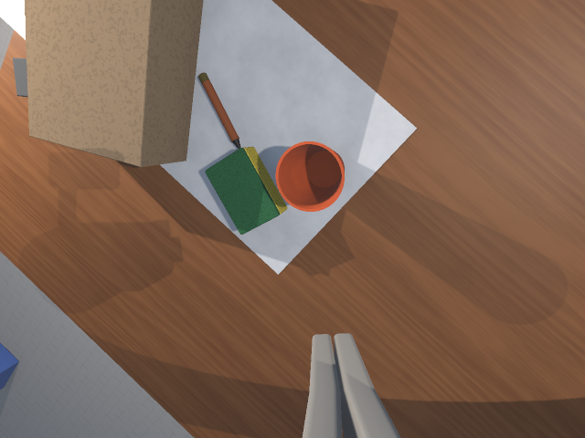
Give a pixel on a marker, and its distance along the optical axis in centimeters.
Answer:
[219, 109], 44.6 centimeters

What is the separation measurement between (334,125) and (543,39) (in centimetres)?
22.9

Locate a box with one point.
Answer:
(113, 76)

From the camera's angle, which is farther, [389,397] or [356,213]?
[389,397]

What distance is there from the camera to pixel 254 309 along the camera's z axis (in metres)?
0.522

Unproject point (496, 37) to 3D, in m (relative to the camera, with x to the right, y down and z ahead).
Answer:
(0.216, -0.192, 0.354)

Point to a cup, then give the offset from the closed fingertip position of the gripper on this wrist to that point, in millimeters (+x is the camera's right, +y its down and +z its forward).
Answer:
(310, 176), offset (11, -98, 340)

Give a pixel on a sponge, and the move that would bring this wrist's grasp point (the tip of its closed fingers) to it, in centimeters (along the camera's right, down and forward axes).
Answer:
[246,189], offset (-7.1, -8.0, 33.0)

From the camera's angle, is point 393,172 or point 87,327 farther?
point 87,327

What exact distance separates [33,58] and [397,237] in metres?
0.500

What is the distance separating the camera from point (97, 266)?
0.592m

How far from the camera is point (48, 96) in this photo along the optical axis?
1.354 ft

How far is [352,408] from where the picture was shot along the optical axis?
7.5 cm

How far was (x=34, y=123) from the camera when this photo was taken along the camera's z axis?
42.9 cm

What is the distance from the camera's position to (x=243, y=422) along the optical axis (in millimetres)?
585

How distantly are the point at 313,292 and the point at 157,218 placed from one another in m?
0.270

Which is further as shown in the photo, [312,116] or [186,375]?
[186,375]

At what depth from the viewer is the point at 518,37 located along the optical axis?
0.349 m

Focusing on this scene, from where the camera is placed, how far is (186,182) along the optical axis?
500 mm

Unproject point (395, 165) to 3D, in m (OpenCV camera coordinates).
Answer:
(0.127, -0.066, 0.413)

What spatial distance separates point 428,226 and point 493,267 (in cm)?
9.1
